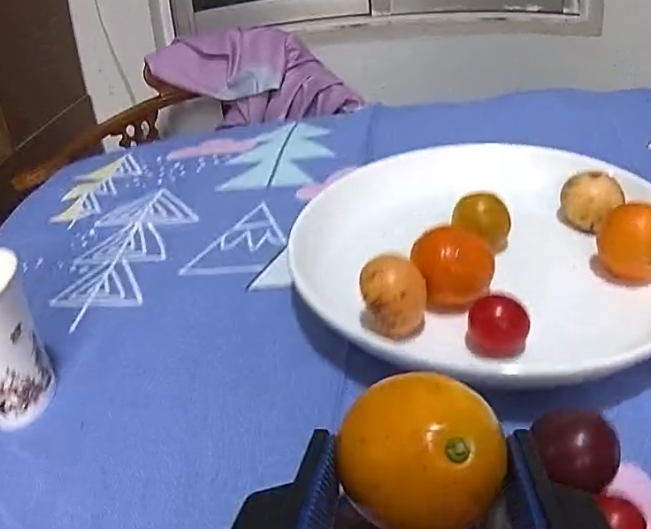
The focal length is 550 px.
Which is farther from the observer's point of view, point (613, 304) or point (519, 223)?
point (519, 223)

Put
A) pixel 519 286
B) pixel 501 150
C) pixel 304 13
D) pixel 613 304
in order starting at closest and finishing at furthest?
pixel 613 304 → pixel 519 286 → pixel 501 150 → pixel 304 13

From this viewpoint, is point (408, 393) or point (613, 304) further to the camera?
point (613, 304)

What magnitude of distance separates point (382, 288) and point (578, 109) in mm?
429

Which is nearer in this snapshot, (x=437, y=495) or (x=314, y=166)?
(x=437, y=495)

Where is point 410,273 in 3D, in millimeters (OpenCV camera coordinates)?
(42, 4, 267)

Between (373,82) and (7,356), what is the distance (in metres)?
1.252

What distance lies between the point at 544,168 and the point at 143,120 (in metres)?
0.949

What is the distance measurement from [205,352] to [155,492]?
0.310 ft

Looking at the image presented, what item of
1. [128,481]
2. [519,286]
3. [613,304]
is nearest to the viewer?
[128,481]

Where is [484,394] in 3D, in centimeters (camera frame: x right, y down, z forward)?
(7.6, 6.3, 25.0)

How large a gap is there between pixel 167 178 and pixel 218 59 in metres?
0.660

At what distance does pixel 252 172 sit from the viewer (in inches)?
19.52

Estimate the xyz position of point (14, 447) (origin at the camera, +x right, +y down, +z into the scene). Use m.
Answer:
(-0.182, 0.097, 0.261)

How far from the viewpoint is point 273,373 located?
28.4 centimetres

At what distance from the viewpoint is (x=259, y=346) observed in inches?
11.96

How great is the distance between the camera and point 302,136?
545mm

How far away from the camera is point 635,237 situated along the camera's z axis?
0.892 feet

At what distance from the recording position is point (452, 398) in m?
0.107

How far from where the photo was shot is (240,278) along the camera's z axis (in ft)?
1.195

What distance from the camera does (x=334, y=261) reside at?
1.106 feet

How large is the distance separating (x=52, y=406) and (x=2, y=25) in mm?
1029

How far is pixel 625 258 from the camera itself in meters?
0.277
